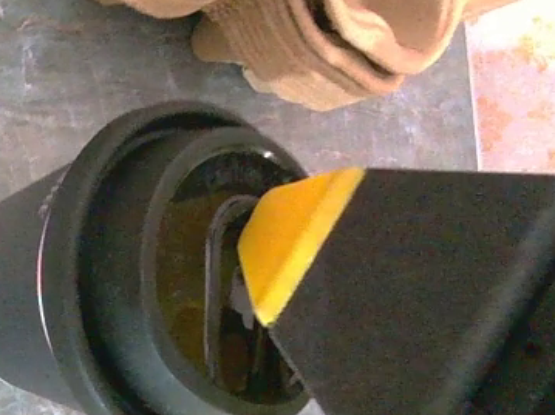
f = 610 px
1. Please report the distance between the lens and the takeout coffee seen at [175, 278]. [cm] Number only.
13.3
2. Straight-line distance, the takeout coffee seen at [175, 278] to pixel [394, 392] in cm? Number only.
5.4
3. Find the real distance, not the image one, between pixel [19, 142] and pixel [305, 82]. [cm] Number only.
13.0
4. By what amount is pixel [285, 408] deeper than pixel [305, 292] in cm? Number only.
2.8
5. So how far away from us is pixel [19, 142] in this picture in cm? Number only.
22.9
